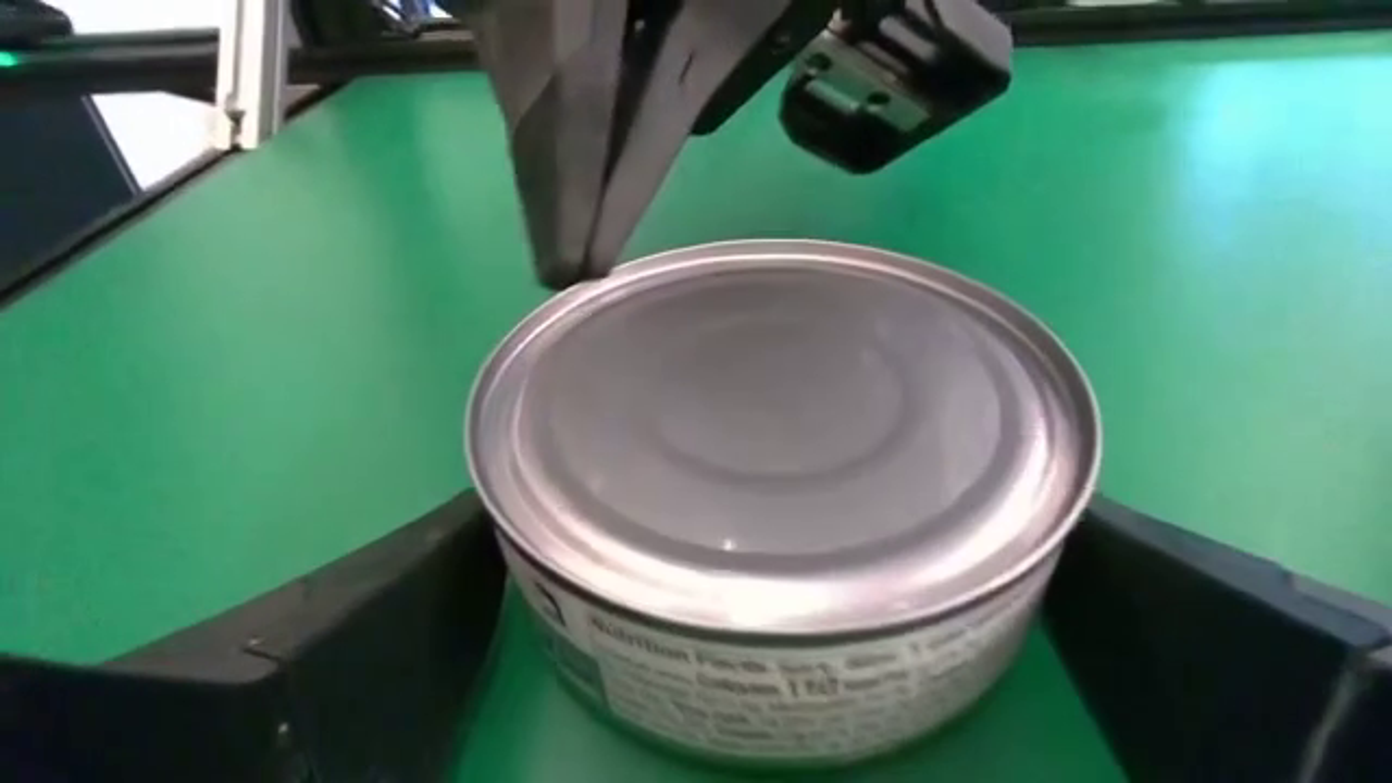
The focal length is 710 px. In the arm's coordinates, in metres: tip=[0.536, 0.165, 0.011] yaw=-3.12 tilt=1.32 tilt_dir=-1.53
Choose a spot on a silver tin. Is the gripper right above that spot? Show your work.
Silver tin: at (786, 436)
Going straight down, the gripper lands at: (773, 515)
Gap right in the picture ≈ 0.002 m
Gap up in the picture ≈ -0.001 m
Picture right, in the arm's axes = (cos(yaw), sin(yaw)) = (cos(-3.12), sin(-3.12)) = (-1.000, -0.022)
Picture up, in the arm's axes = (-sin(yaw), cos(yaw)) = (0.022, -1.000)
Move = gap right × picture right + gap up × picture up = 0.002 × (-1.000, -0.022) + (-0.001) × (0.022, -1.000) = (-0.002, 0.001) m
Goal = tip + move = (0.536, 0.165) + (-0.002, 0.001) = (0.534, 0.166) m
Length of the move = √((-0.002)² + 0.001²) = 0.002 m
Lined up (within 0.02 m)? 0.002 < 0.02, so yes
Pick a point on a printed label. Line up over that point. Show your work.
Printed label: at (736, 699)
Going straight down, the gripper lands at: (773, 515)
Gap right in the picture ≈ -0.007 m
Gap up in the picture ≈ -0.030 m
Picture right, in the arm's axes = (cos(yaw), sin(yaw)) = (cos(-3.12), sin(-3.12)) = (-1.000, -0.022)
Picture up, in the arm's axes = (-sin(yaw), cos(yaw)) = (0.022, -1.000)
Move = gap right × picture right + gap up × picture up = -0.007 × (-1.000, -0.022) + (-0.030) × (0.022, -1.000) = (0.006, 0.030) m
Goal = tip + move = (0.536, 0.165) + (0.006, 0.030) = (0.542, 0.195) m
Length of the move = √(0.006² + 0.030²) = 0.031 m
Lined up already (within 0.02 m)? 0.031 ≥ 0.02, so no
